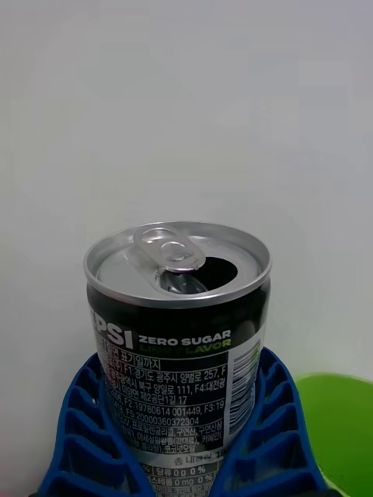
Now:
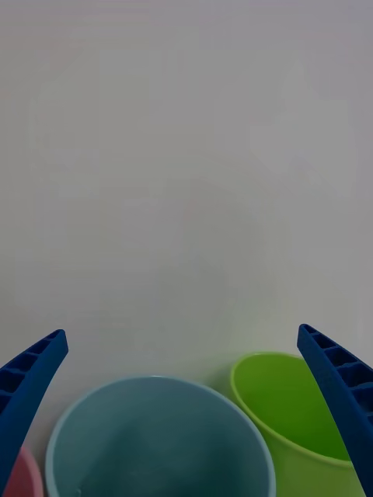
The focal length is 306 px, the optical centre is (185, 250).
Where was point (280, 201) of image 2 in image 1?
[328, 199]
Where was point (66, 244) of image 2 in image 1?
[82, 273]
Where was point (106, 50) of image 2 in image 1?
[116, 33]
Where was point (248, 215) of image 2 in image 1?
[292, 219]
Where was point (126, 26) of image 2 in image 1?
[138, 0]
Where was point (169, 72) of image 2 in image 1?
[193, 54]
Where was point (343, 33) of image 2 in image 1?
out of view
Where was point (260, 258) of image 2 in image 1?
[306, 267]
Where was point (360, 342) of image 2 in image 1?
out of view
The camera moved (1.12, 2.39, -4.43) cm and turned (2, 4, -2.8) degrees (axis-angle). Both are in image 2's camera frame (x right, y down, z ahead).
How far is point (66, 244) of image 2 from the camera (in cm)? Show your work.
In image 1: (82, 273)
Lens distortion: small
Without the rotation = (82, 273) rotated by (-2, -4, 2.8) degrees = (56, 279)
Disparity in y = 279 - 244 = 35 px
Pixels from centre = 279 - 250 = 29 px
Depth = (focal length * move down - pixels from centre * move ahead) / disparity = (306 * 2.39 - 29 * (-4.43)) / 35 = (731.34 - (-128.47)) / 35 = 859.81 / 35 = 24.6 cm
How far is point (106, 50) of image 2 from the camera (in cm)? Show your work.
In image 1: (116, 33)
Lens distortion: small
Without the rotation = (116, 33) rotated by (-2, -4, 2.8) degrees = (106, 42)
Disparity in y = 42 - 50 = -8 px, too small to triangulate
Estimated depth ~ 23.2 cm
